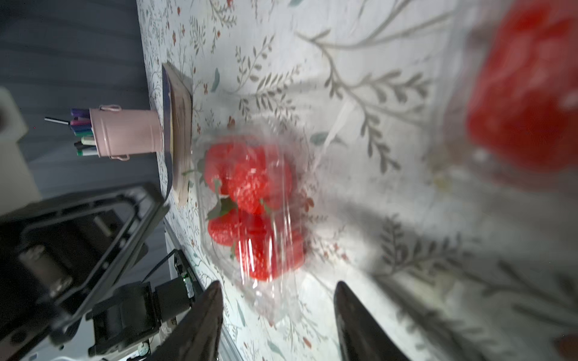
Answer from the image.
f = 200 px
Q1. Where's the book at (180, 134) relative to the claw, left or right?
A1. left

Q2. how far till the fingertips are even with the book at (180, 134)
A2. 21.3cm

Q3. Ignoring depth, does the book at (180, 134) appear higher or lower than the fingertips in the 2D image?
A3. higher

